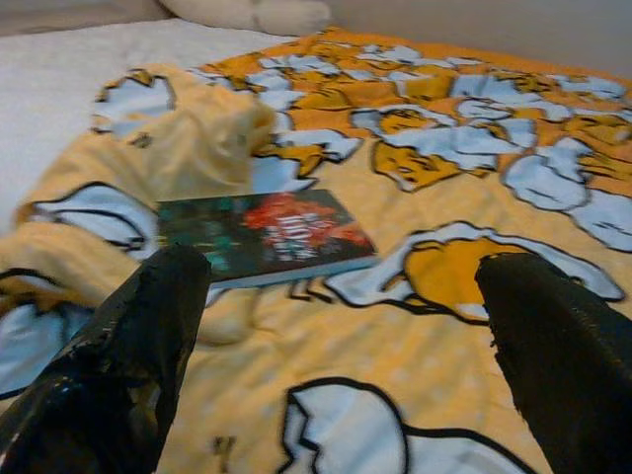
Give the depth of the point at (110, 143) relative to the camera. Maybe 41.4 centimeters.
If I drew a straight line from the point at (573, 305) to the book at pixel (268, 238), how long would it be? Just about 32.8 centimeters.
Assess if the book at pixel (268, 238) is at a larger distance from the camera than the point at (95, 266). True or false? True.
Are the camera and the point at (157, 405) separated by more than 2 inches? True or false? True.
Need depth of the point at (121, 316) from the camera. Maybe 6.6 centimeters.
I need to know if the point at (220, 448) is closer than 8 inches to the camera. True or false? False.
